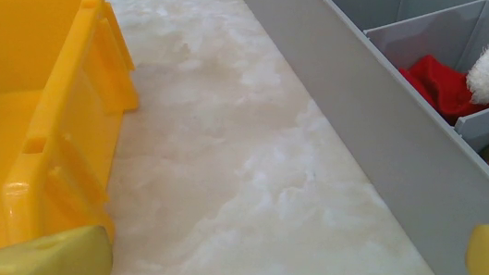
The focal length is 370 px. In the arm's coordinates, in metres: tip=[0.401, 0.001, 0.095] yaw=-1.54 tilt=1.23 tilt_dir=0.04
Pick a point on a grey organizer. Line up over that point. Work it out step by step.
Grey organizer: pixel (361, 104)
Going straight down, the gripper lands: below the picture
Offset right in the picture ≈ 0.036 m
Offset up in the picture ≈ 0.086 m
Picture right, in the arm's axes = (cos(yaw), sin(yaw)) = (cos(-1.54), sin(-1.54)) = (0.031, -1.000)
Picture up, in the arm's axes = (-sin(yaw), cos(yaw)) = (1.000, 0.031)
Move = offset right × picture right + offset up × picture up = 0.036 × (0.031, -1.000) + 0.086 × (1.000, 0.031) = (0.087, -0.033) m
Goal = tip + move = (0.401, 0.001) + (0.087, -0.033) = (0.488, -0.032) m
Distance to move = √(0.087² + (-0.033)²) = 0.093 m
Lined up to begin with (within 0.02 m)? 0.093 ≥ 0.02, so no
